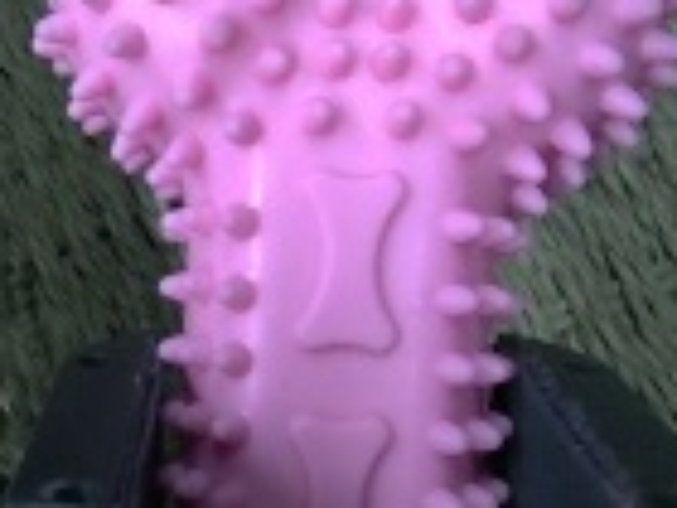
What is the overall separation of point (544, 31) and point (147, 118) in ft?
0.094

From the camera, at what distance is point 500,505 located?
8.8 centimetres

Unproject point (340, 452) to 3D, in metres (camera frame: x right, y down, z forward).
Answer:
(0.000, 0.014, 0.074)

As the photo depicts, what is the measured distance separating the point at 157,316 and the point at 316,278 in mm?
133

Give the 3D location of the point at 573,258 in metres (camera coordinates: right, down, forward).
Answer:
(0.042, 0.001, 0.198)

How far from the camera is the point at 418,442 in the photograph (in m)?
0.075

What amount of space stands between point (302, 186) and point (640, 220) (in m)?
0.135

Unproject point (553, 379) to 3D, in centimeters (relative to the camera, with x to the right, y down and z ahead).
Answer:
(1.7, 1.0, 8.5)

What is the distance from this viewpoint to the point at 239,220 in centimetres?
7.5

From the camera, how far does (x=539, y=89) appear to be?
0.075m

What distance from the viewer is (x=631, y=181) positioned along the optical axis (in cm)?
19.9

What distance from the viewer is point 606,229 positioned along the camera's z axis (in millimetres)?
198

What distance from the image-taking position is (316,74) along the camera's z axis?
0.077 metres

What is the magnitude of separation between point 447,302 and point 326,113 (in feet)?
0.051

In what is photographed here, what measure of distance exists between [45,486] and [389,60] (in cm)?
3.7

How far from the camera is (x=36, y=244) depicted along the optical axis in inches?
8.19

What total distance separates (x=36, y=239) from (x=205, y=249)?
0.460 ft

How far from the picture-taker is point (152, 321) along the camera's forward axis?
20.2cm
